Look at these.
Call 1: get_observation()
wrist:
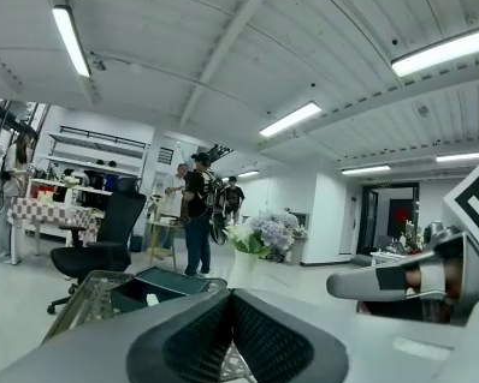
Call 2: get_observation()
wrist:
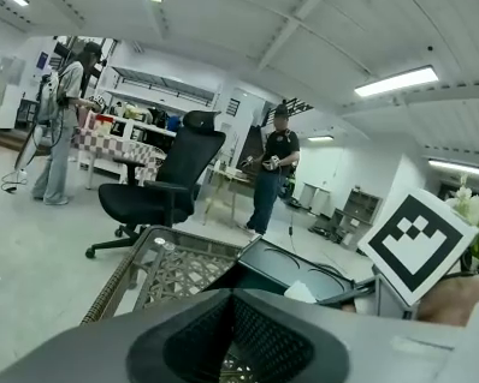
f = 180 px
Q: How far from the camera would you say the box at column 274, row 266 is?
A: The range from the camera to the box at column 274, row 266 is 0.33 m.
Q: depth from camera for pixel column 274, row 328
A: From the lens, pixel column 274, row 328 is about 0.07 m away.
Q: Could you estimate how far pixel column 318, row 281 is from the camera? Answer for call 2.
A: The distance between the lens and pixel column 318, row 281 is 0.32 m.
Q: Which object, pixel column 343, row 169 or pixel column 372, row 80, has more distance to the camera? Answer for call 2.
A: For pixel column 343, row 169 versus pixel column 372, row 80, the deeper object is pixel column 343, row 169.
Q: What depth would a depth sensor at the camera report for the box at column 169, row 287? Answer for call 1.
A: In camera coordinates, the box at column 169, row 287 has a depth of 0.53 m.
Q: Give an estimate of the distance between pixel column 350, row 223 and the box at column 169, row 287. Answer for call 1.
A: The estimated distance from the box at column 169, row 287 to pixel column 350, row 223 is 5.94 m.
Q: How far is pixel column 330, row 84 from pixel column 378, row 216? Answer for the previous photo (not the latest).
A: The actual distance between pixel column 330, row 84 and pixel column 378, row 216 is close to 4.98 m.
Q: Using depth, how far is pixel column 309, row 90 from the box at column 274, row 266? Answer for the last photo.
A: The distance of pixel column 309, row 90 from the box at column 274, row 266 is about 4.05 m.
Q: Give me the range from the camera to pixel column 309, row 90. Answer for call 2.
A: From the lens, pixel column 309, row 90 is about 3.40 m away.
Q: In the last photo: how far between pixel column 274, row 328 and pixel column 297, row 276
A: The Euclidean distance from pixel column 274, row 328 to pixel column 297, row 276 measures 0.28 m.
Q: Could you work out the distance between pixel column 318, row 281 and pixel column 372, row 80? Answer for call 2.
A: Pixel column 318, row 281 and pixel column 372, row 80 are 3.40 m apart.
